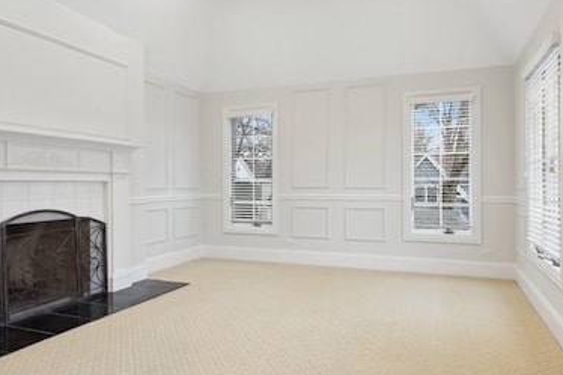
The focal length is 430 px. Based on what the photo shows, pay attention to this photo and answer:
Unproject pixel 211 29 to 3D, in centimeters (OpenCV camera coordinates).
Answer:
(-92, -212, 583)

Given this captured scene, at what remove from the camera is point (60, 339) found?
130 inches

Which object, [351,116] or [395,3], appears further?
[351,116]

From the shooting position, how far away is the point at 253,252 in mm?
6460

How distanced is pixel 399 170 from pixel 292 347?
10.7 ft

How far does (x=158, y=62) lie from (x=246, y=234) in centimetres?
270

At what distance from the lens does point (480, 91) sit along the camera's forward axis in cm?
512

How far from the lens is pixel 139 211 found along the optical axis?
215 inches

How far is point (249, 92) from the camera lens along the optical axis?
6455 mm

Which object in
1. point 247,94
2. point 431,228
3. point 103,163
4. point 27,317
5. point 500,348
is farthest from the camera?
point 247,94

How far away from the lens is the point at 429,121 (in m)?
5.44

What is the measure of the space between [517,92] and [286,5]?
2934 millimetres

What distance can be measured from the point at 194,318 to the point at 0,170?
78.7 inches

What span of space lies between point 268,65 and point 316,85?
0.73 metres

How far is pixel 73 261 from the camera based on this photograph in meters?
4.37

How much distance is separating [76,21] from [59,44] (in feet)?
1.03

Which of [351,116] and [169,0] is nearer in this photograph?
[169,0]

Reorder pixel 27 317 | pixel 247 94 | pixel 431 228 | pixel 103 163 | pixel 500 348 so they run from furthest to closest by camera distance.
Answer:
pixel 247 94, pixel 431 228, pixel 103 163, pixel 27 317, pixel 500 348

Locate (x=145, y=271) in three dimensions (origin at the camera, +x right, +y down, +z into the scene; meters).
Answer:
(-1.62, 1.02, 5.25)

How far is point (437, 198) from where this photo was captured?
5.43 metres

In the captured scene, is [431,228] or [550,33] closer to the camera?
[550,33]

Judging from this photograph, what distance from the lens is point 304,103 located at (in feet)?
20.0

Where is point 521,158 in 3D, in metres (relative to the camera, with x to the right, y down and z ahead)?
(2.68, -0.32, 4.60)
